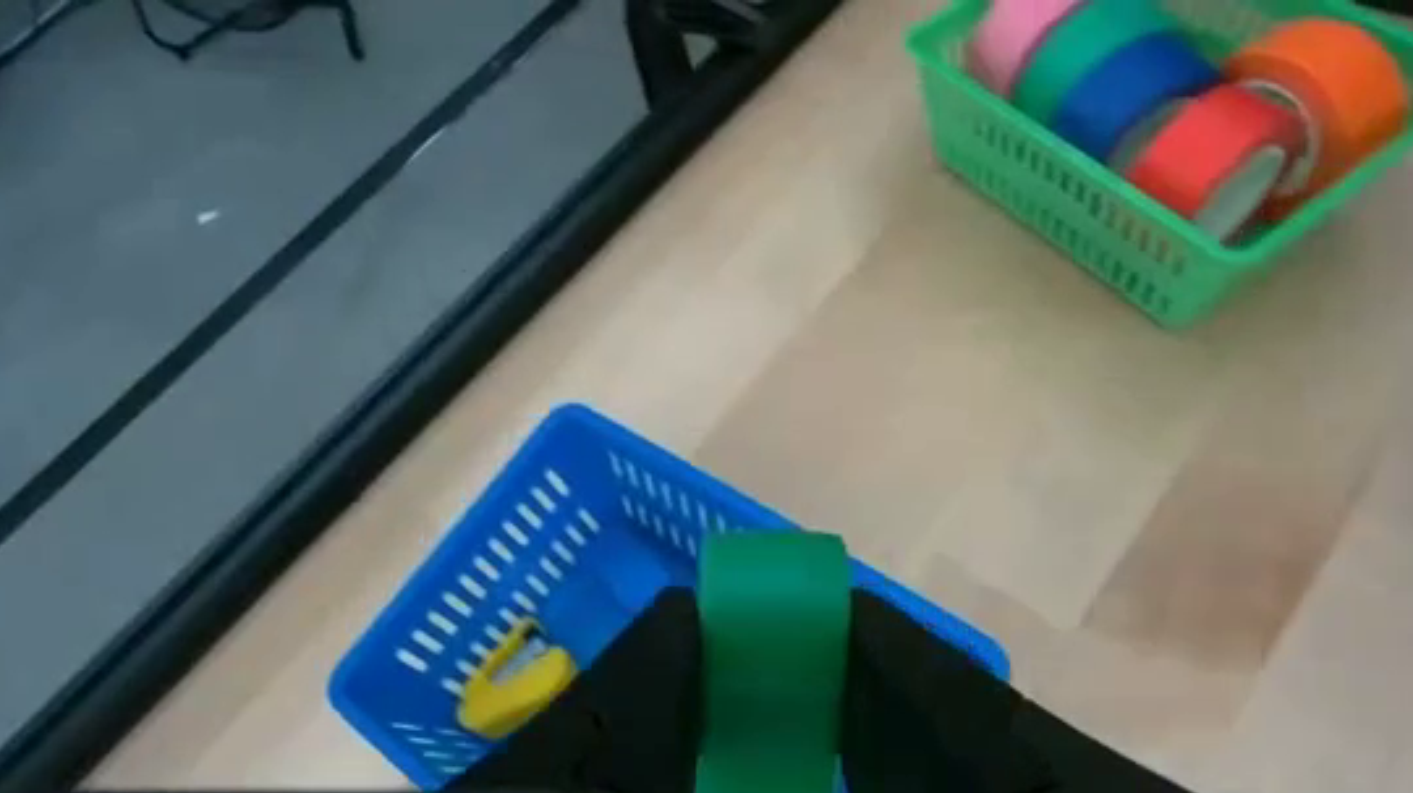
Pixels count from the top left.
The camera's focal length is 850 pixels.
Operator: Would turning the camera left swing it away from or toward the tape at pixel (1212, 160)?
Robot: away from
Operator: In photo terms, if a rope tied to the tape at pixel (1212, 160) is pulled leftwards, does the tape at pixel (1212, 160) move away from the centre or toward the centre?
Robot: toward the centre
